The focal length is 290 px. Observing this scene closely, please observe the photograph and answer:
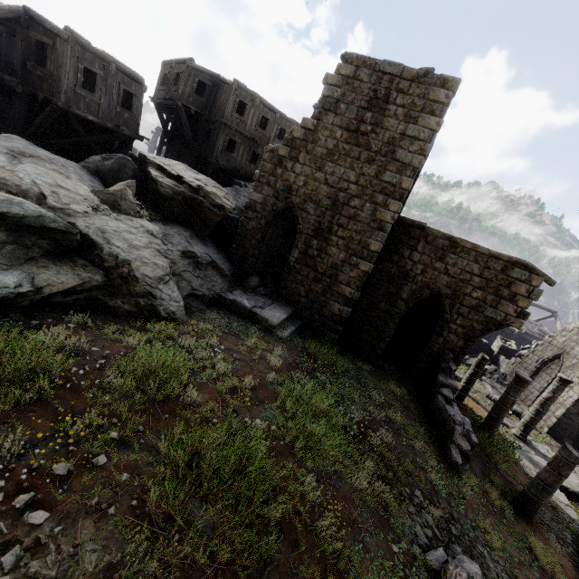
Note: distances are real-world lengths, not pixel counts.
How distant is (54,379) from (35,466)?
66.1 inches

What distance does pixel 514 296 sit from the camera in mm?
10992

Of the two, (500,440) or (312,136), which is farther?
(500,440)

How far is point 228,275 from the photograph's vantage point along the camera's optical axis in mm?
12102

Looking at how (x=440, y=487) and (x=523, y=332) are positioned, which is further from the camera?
(x=523, y=332)

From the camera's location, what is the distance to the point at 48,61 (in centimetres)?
1287

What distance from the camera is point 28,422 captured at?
3.89 metres

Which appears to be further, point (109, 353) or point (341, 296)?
point (341, 296)

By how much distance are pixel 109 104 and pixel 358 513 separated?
20.3 m

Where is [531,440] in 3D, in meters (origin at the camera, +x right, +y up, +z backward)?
(13.07, -8.13, -15.63)

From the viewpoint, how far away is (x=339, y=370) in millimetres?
9859

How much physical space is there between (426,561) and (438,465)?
3.33 metres

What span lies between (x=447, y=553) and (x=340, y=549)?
3126 mm

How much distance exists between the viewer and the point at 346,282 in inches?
466

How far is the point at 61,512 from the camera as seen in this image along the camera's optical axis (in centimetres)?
318

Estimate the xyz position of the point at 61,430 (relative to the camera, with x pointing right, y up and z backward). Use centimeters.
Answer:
(-307, -189, -389)

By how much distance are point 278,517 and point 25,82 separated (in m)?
19.9

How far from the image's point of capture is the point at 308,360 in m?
9.76

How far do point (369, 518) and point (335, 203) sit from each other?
9837 millimetres

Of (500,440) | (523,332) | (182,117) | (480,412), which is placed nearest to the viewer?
(500,440)

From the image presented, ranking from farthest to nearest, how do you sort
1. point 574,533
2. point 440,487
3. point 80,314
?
1. point 574,533
2. point 440,487
3. point 80,314

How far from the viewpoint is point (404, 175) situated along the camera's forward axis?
10.6 m

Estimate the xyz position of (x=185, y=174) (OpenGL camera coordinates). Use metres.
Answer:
(-4.75, 5.29, -13.28)
